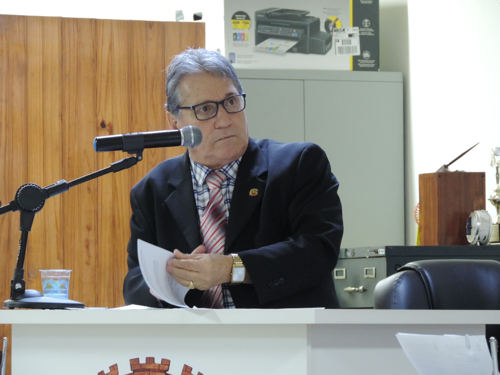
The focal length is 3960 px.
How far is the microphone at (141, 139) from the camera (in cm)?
900.0
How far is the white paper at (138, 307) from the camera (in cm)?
897.0
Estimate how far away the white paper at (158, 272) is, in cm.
898.0
